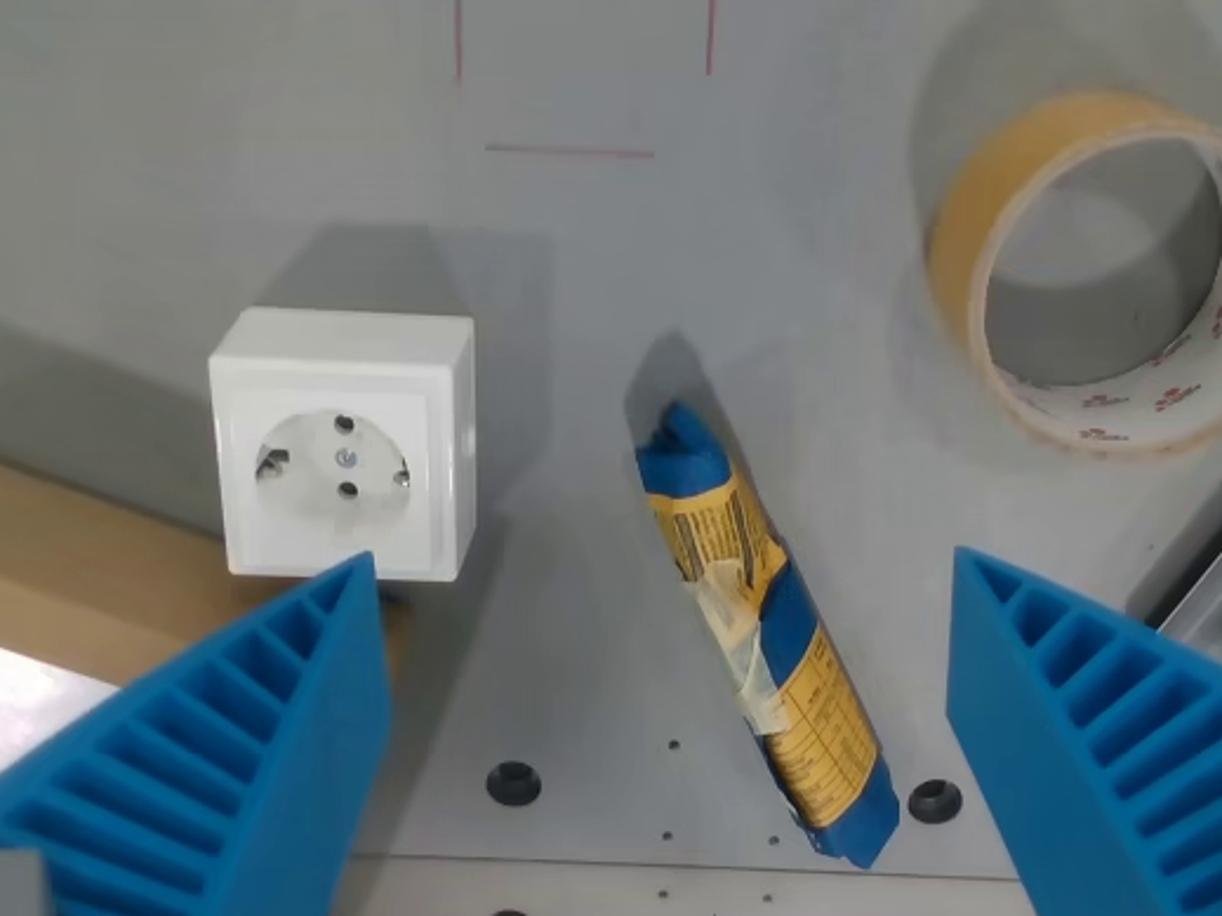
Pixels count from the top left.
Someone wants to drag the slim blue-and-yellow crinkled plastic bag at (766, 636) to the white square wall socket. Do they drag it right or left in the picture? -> Left.
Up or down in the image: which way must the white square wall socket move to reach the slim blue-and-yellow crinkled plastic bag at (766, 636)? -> Down.
